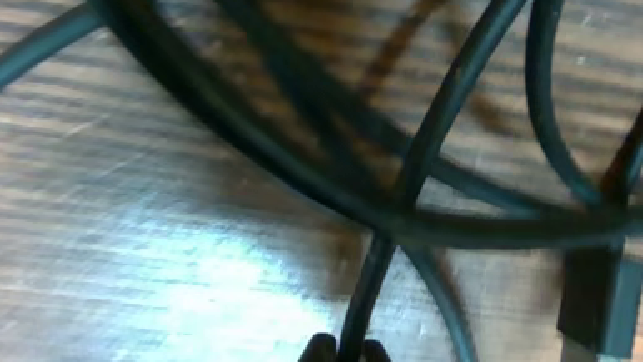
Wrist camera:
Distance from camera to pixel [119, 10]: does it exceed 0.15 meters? no
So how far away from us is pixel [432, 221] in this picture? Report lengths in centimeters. 9.5 centimeters
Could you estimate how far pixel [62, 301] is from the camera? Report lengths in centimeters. 10.6 centimeters
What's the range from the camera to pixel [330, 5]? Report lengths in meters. 0.083 meters
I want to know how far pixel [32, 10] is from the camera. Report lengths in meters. 0.083 meters
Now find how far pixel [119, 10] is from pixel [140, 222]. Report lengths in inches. 1.5 inches
